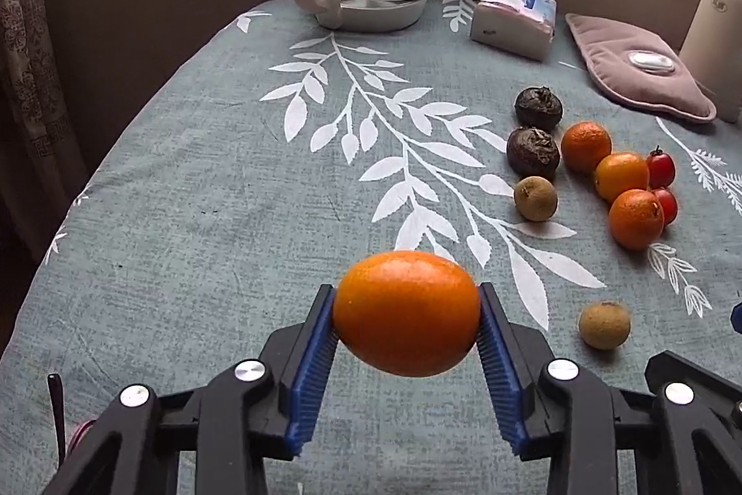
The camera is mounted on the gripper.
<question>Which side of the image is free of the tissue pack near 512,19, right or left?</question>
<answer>left</answer>
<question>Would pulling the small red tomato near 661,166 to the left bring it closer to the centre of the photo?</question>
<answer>yes</answer>
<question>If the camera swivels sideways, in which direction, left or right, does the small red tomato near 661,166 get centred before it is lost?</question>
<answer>right</answer>
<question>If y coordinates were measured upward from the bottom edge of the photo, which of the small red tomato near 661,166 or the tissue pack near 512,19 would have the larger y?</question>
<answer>the tissue pack</answer>
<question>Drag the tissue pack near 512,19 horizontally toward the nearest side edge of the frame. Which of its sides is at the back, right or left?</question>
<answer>left</answer>
